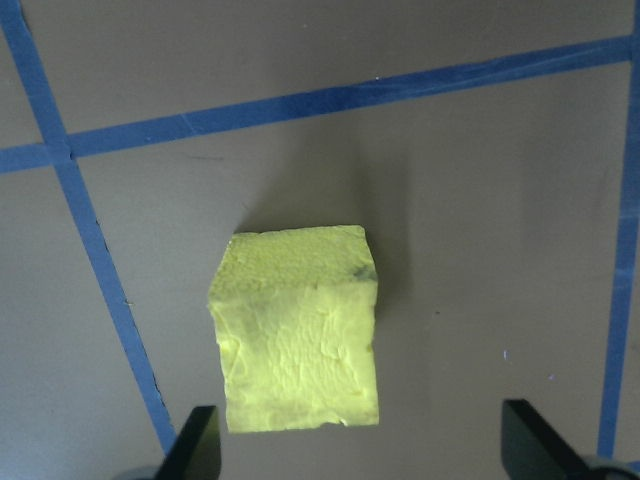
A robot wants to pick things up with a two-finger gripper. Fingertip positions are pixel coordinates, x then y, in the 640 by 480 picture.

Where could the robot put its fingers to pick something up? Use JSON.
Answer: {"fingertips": [[206, 321], [392, 311]]}

